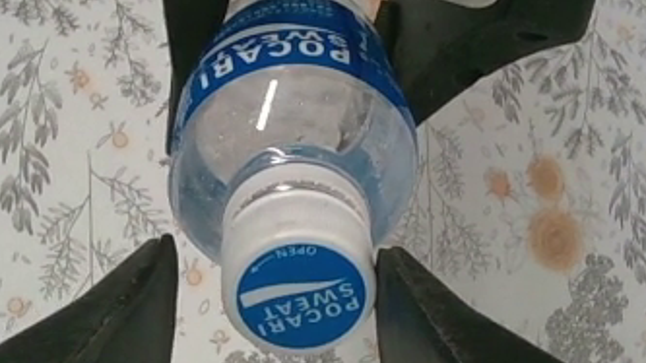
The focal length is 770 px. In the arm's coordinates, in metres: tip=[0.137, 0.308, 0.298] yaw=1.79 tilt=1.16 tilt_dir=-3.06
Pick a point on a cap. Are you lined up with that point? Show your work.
Cap: at (297, 284)
Spot straight below the gripper: (274, 262)
Offset right in the picture ≈ 0.002 m
Offset up in the picture ≈ -0.005 m
Picture right, in the arm's axes = (cos(yaw), sin(yaw)) = (cos(1.79), sin(1.79)) = (-0.217, 0.976)
Picture up, in the arm's axes = (-sin(yaw), cos(yaw)) = (-0.976, -0.217)
Move = offset right * picture right + offset up * picture up = 0.002 * (-0.217, 0.976) + (-0.005) * (-0.976, -0.217) = (0.004, 0.003) m
Target = tip + move = (0.137, 0.308) + (0.004, 0.003) = (0.141, 0.311) m
Length of the move = sqrt(0.004^2 + 0.003^2) = 0.005 m
Lined up (within 0.02 m)? 0.005 < 0.02, so yes
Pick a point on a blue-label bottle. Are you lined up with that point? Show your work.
Blue-label bottle: at (290, 99)
Spot straight below the gripper: (274, 262)
Offset right in the picture ≈ 0.008 m
Offset up in the picture ≈ 0.039 m
Picture right, in the arm's axes = (cos(yaw), sin(yaw)) = (cos(1.79), sin(1.79)) = (-0.217, 0.976)
Picture up, in the arm's axes = (-sin(yaw), cos(yaw)) = (-0.976, -0.217)
Move = offset right * picture right + offset up * picture up = 0.008 * (-0.217, 0.976) + 0.039 * (-0.976, -0.217) = (-0.040, -0.001) m
Target = tip + move = (0.137, 0.308) + (-0.040, -0.001) = (0.097, 0.307) m
Length of the move = sqrt((-0.040)^2 + (-0.001)^2) = 0.040 m
Lined up (within 0.02 m)? 0.040 >= 0.02, so no
